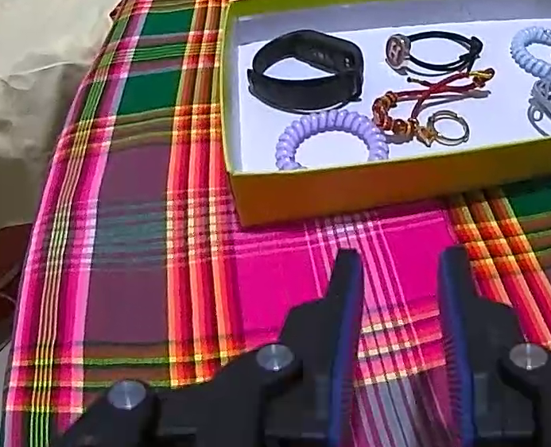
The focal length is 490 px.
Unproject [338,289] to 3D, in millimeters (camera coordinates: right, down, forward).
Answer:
(13, 14, 106)

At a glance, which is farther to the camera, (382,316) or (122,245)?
(122,245)

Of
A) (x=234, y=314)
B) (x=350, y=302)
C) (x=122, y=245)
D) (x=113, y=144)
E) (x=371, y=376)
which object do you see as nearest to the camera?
(x=350, y=302)

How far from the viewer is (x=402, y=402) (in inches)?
6.57

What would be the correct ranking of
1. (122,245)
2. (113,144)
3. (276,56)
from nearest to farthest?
(122,245), (113,144), (276,56)

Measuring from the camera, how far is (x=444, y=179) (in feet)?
0.669

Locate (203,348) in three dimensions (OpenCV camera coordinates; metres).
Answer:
(-0.030, 0.050, 0.188)

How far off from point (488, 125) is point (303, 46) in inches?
4.68

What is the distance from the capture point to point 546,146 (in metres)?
0.193

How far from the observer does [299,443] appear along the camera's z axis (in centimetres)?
7.1

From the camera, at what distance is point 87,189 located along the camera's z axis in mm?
240

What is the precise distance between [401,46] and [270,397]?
23.6cm

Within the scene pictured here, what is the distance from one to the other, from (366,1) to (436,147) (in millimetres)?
121

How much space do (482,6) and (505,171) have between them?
15.8 cm

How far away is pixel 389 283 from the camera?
0.643 ft

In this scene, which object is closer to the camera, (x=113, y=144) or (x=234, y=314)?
(x=234, y=314)

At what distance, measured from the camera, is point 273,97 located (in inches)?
10.10

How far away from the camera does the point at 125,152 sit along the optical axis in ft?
0.829

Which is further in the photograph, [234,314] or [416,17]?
[416,17]

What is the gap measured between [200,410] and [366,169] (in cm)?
13.7

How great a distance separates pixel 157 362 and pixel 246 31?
0.683 feet

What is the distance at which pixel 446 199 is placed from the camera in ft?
0.711

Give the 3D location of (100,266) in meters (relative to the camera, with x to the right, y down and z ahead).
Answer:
(-0.080, 0.022, 0.213)
